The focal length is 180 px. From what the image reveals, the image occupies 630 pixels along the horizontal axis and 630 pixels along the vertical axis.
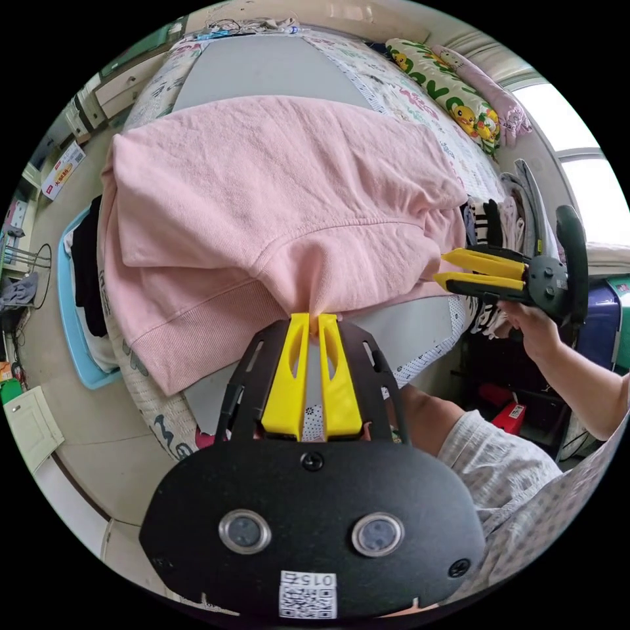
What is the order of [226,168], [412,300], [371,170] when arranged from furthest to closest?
[412,300] → [371,170] → [226,168]

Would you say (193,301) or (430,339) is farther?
(430,339)

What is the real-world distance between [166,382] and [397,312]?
375 mm

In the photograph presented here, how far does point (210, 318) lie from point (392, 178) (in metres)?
0.340

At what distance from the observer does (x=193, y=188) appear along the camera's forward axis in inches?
5.95

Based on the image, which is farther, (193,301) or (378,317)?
(378,317)

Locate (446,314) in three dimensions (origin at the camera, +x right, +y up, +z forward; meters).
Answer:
(0.303, 0.013, 0.354)

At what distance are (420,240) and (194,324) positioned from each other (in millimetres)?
359

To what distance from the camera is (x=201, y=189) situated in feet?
0.505

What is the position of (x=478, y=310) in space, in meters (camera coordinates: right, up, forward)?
(0.509, 0.032, 0.429)

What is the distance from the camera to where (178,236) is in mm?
150

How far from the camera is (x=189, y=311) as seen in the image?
0.651ft

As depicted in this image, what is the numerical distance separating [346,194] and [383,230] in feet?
0.242

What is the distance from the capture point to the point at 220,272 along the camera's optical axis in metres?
0.204

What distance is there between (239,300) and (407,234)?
0.271m

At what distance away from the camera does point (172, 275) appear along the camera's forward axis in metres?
0.182

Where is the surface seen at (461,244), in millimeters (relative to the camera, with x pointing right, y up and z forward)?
(356, 182, 335)

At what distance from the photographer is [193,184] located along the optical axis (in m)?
0.151

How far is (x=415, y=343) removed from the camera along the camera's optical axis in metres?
0.320

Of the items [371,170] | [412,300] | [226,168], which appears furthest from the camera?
[412,300]

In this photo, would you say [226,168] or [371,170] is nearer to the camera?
[226,168]

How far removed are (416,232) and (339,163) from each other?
0.167m

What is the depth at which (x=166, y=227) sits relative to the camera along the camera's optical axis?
0.142 meters
